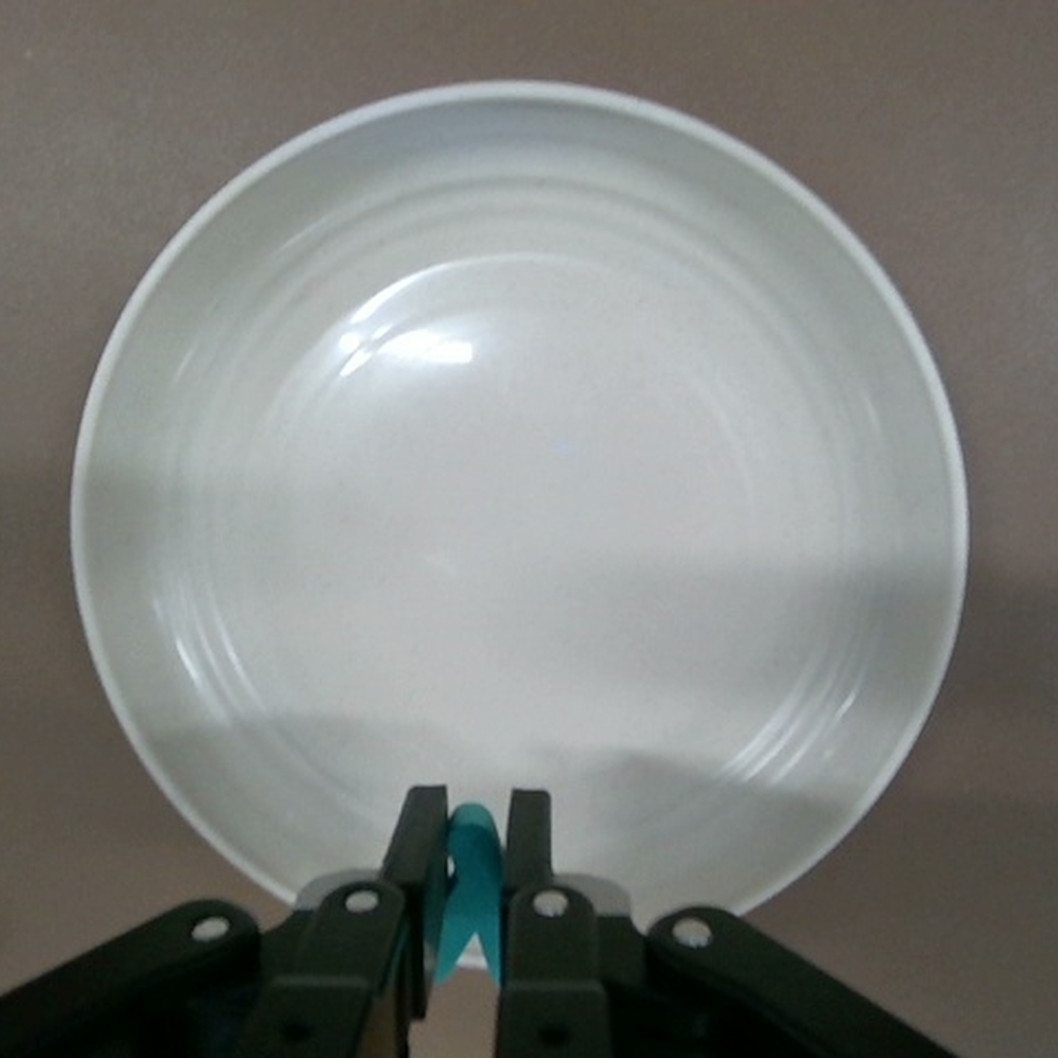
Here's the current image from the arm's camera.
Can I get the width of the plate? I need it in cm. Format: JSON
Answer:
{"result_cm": 19.5}
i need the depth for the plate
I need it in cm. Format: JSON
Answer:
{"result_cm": 20.5}
